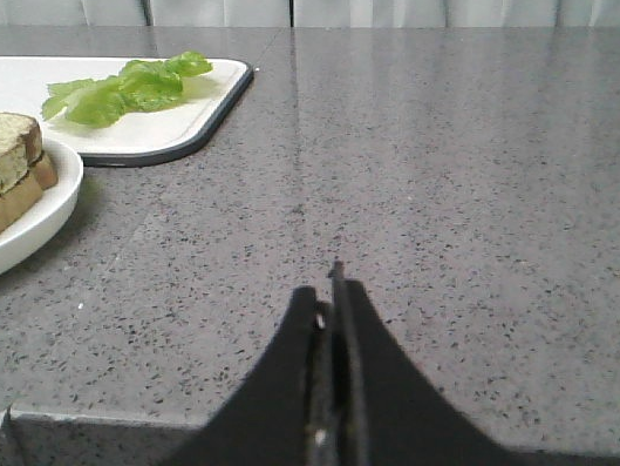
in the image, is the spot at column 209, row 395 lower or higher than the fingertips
Lower
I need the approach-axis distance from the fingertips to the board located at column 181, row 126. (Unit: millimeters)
315 millimetres
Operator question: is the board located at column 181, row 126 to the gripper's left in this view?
Yes
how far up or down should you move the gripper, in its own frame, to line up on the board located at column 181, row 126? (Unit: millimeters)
Down: 49 millimetres
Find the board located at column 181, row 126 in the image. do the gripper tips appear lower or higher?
Lower
